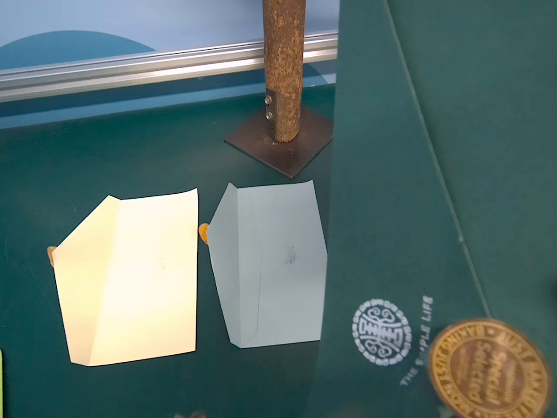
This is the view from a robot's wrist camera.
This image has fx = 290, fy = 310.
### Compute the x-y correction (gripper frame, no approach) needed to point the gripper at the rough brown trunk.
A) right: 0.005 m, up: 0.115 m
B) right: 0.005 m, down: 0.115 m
A) right: 0.005 m, up: 0.115 m

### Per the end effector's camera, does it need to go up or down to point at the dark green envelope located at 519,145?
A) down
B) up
B) up

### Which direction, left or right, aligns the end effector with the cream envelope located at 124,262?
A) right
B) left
B) left

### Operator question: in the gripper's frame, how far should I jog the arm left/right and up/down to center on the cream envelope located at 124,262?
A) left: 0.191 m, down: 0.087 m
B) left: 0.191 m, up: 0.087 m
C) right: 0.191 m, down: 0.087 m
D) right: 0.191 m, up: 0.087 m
A) left: 0.191 m, down: 0.087 m

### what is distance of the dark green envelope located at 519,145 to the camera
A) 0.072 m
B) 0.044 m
A) 0.072 m

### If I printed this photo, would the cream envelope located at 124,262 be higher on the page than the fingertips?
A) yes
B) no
A) yes

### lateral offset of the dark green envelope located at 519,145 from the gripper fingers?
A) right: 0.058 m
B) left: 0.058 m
A) right: 0.058 m

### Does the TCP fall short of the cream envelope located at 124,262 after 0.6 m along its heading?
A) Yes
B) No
B) No

